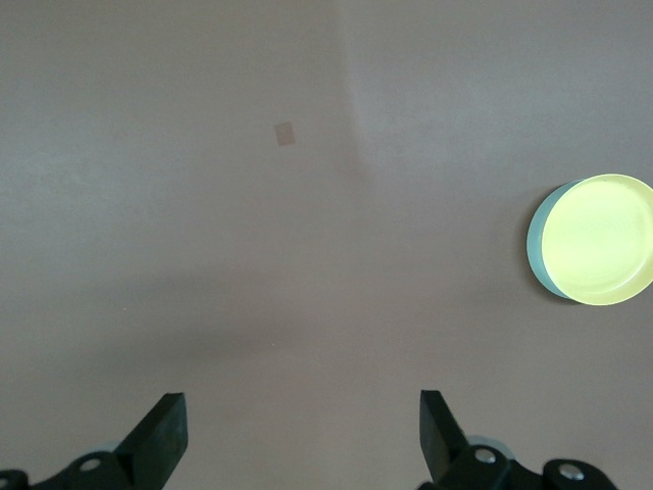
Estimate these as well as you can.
Estimate the distance from the camera to the yellow plate at pixel 598,238. [centimetres] Just the number. Answer: 57.2
Quick one: depth of the spot at pixel 275,462 (centimetres)? Just the number. Answer: 61.7
how far away is the yellow plate at pixel 598,238 from the spot at pixel 275,462
[centimetres] Just the number. Answer: 59.4
How much distance separates the camera from the spot at pixel 88,346 (centimetres)? Just the number. Answer: 58.2
distance camera the spot at pixel 241,272
[centimetres] Just the number. Answer: 57.4
Depth of the spot at pixel 342,80 from the viewer (centimetres)? Just the number. Answer: 54.1
